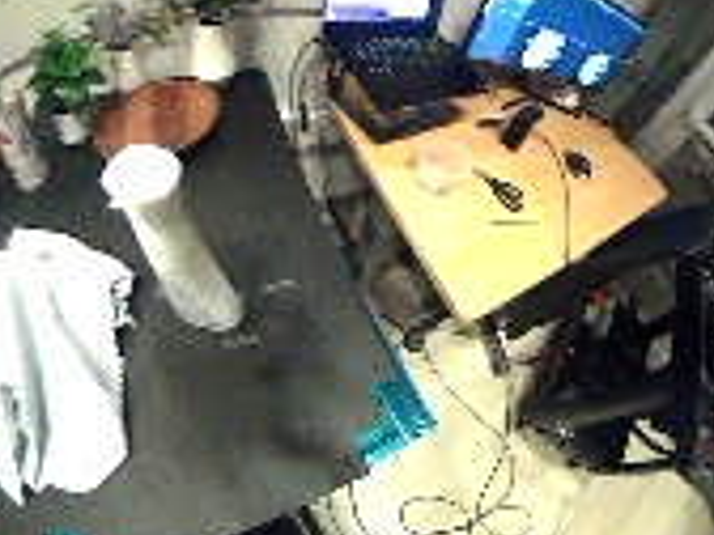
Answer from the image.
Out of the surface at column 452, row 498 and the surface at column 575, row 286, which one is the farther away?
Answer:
The surface at column 452, row 498.
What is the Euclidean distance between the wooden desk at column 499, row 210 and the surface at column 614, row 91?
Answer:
Around 93.0 inches.
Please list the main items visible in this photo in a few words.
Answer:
Potted plants, laptop, monitor, scissors, cables, white cloth, desk
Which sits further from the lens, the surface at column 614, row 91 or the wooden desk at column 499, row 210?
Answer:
It would be the surface at column 614, row 91.
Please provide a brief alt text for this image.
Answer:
Cluttered workspace with two tables, viewed from above
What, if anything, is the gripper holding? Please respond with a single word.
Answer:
Nothing
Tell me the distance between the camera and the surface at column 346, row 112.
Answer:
28.0 inches, roughly.
